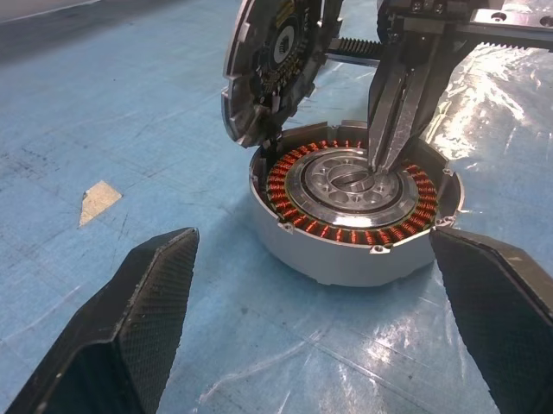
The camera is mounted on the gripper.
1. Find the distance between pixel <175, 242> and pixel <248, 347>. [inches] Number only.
2.6
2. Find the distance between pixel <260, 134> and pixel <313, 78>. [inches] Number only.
1.7
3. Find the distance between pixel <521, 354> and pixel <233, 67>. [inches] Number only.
4.5
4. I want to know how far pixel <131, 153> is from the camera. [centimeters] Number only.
23.5
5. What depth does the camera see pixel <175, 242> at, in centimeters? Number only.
8.7
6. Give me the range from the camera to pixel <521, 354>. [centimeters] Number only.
6.5
